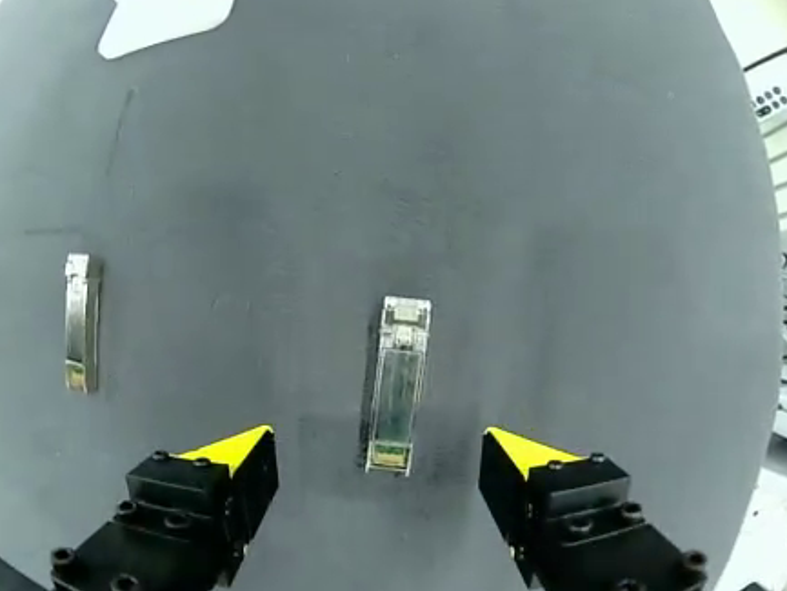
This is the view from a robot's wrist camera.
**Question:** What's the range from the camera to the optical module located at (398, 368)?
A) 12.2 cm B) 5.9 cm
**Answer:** A) 12.2 cm

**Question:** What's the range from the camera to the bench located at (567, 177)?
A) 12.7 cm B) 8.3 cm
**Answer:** A) 12.7 cm

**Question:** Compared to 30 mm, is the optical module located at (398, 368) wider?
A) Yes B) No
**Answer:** B) No

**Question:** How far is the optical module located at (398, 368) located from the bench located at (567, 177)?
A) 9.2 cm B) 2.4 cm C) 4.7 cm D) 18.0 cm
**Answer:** A) 9.2 cm

